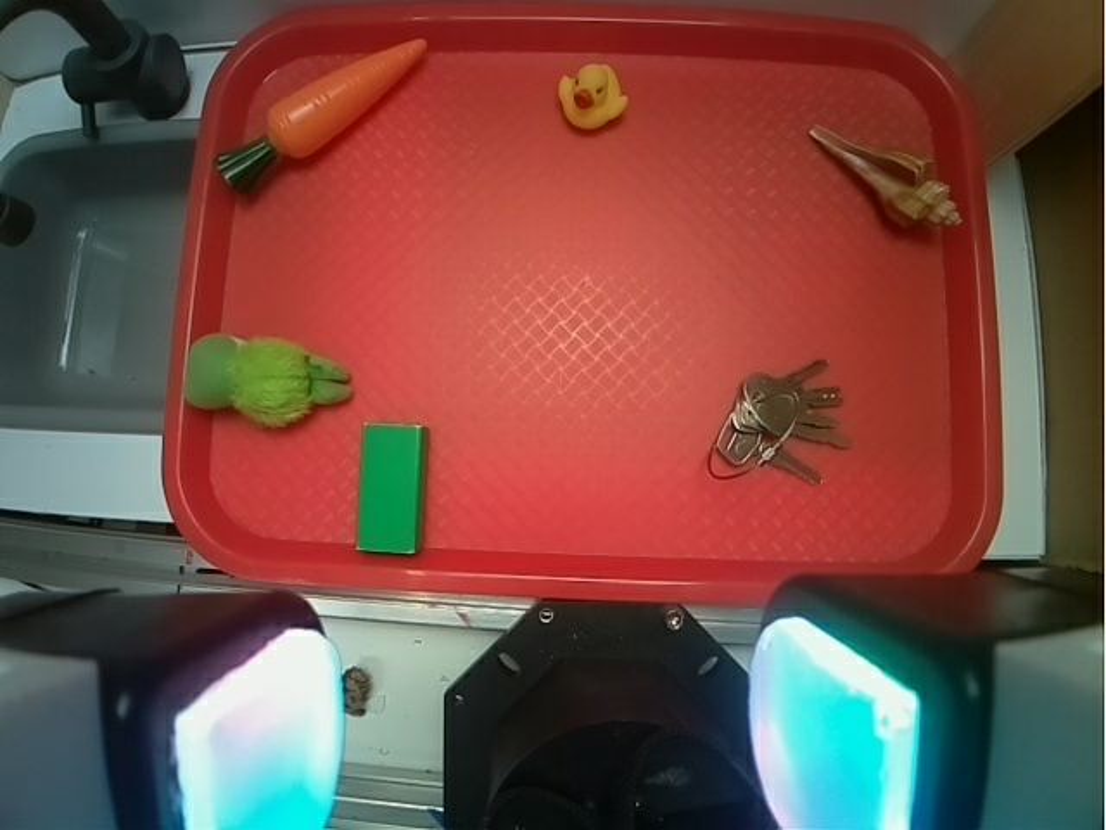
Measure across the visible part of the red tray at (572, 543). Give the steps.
Physical span ≈ 42.2 cm
Edge pixels: (180, 289), (995, 316)
Span in the image = √((995 - 180)² + (316 - 289)²) = 815 px
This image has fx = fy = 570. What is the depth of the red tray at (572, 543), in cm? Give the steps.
Depth = focal length · physical span / span in the image = 570 · 42.2 / 815 = 29.5 cm
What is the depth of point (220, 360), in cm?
27.9
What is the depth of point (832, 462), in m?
0.288
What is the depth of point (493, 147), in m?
0.305
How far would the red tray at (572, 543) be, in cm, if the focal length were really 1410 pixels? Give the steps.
Depth = focal length · physical span / span in the image = 1410 · 42.2 / 815 = 73.0 cm
